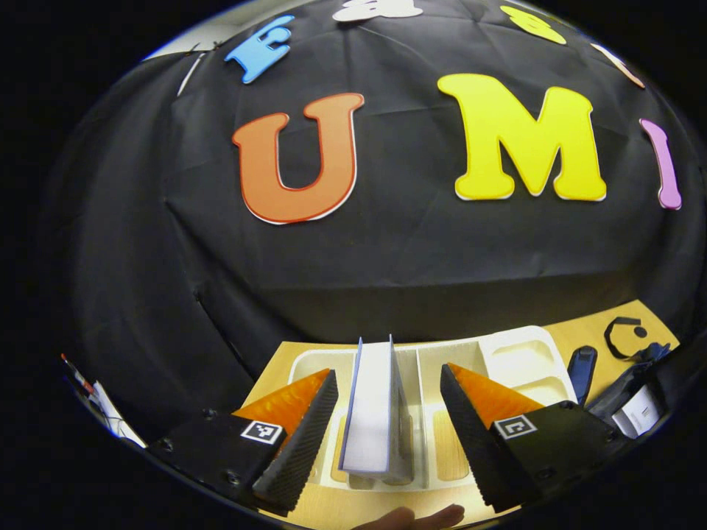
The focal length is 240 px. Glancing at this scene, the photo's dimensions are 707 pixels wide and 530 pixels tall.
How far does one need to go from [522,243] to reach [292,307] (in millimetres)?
541

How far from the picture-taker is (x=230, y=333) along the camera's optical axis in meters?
0.685

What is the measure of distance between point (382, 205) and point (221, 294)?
0.554m

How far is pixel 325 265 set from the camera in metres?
0.485

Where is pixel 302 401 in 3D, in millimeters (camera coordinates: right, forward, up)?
(-30, 100, -79)

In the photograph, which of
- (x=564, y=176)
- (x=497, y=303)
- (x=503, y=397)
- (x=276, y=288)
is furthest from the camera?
(x=276, y=288)

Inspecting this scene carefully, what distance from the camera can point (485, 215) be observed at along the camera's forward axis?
1.221 feet

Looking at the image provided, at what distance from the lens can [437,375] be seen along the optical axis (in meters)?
0.283

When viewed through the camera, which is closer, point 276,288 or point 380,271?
point 380,271

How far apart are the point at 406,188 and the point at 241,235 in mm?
389

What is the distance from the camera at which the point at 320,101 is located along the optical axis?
358mm

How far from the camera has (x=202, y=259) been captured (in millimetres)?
581

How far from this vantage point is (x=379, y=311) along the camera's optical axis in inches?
19.73

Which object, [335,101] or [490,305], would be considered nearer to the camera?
[335,101]

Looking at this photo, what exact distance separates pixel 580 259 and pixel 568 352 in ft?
0.794

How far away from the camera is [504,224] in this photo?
1.197ft

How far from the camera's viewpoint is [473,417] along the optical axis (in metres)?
0.074

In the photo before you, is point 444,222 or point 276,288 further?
point 276,288

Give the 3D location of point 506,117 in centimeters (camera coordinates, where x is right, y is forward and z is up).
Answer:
(26.4, 27.7, 31.8)

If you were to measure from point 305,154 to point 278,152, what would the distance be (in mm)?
68

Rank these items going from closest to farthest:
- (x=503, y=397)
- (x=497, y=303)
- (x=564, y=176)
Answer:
(x=503, y=397), (x=564, y=176), (x=497, y=303)

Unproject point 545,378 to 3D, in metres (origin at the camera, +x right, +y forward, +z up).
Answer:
(0.221, 0.174, -0.158)

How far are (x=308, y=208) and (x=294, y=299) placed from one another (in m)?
0.242
